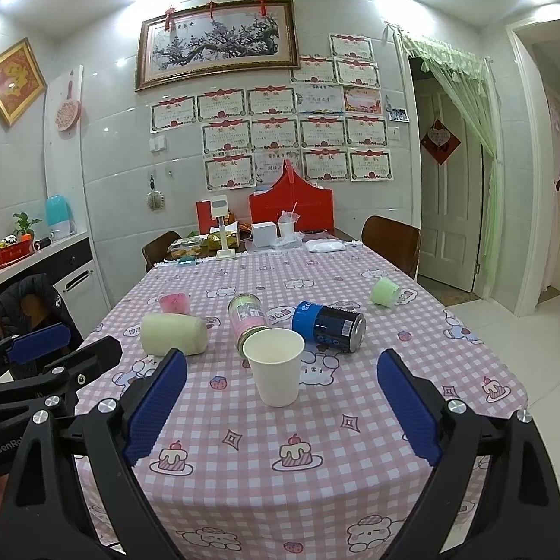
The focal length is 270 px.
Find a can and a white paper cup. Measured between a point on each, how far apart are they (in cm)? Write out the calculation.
Can: at (338, 329), depth ≈ 40.2 cm
White paper cup: at (273, 350), depth ≈ 34.1 cm
Offset across the image ≈ 9.9 cm
Depth offset = 40.2 − 34.1 = 6.1 cm
Total distance = √(offset across the image² + depth offset²) = √(9.9² + 6.1²) = 11.6 cm
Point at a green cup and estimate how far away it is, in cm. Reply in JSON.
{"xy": [386, 292], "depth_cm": 52.3}
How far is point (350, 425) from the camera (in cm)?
28.3
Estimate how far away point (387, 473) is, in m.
0.21
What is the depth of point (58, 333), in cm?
14.7
